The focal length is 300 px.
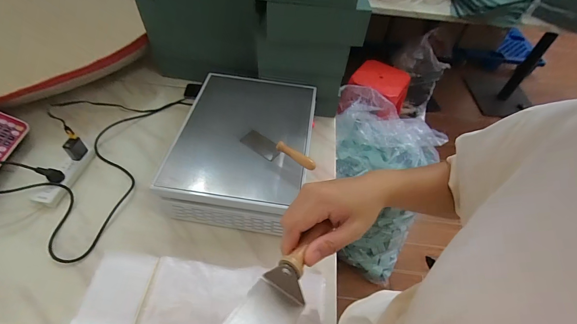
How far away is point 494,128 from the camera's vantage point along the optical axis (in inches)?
11.69

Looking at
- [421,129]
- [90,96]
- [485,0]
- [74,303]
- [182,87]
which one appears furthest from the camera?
[485,0]

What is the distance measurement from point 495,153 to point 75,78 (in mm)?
1012

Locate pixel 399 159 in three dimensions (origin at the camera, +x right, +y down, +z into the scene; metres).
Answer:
(0.430, -0.011, 1.149)

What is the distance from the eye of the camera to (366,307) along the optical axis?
1.634ft

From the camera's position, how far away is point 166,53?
0.97 metres

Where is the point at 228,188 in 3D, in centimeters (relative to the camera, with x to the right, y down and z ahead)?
(-12.6, 5.5, 62.5)

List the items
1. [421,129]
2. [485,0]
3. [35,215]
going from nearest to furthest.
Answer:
[35,215]
[421,129]
[485,0]

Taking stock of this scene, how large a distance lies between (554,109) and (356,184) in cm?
17.4

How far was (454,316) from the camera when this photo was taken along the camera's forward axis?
0.813ft

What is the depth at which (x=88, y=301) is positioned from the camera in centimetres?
58.9

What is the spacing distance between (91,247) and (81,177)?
20.6 cm

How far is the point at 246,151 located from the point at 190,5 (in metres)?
0.44

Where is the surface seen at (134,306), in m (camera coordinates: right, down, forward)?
(-0.306, 0.286, 0.590)

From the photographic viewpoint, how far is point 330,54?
76.0 cm

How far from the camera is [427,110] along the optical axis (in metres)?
2.06

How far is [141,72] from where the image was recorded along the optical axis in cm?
101.3

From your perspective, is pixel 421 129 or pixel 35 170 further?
pixel 421 129

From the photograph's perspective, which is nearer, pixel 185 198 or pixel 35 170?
pixel 185 198

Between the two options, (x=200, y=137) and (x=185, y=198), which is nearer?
(x=185, y=198)

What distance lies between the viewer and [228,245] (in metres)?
0.68

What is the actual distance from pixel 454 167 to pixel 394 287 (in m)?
1.15

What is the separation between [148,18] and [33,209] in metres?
0.58
